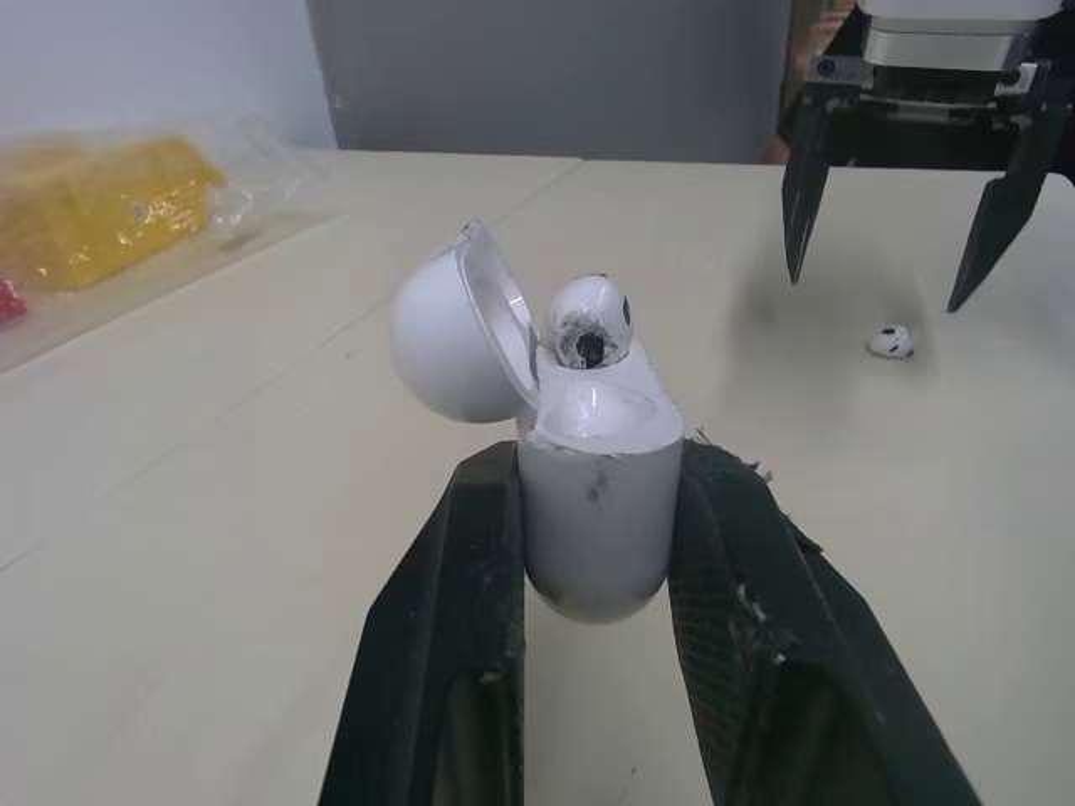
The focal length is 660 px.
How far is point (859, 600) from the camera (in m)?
0.064
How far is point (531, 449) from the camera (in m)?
0.076
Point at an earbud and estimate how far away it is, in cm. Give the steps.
Pixel: (588, 334)
Edges: (587, 276), (587, 368)
Apparent size = 368 − 276 = 92 px
Physical size ≈ 1.1 cm
Depth = focal length × physical size / apparent size = 660 × 1.1 / 92 = 7.9 cm
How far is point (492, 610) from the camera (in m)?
0.062
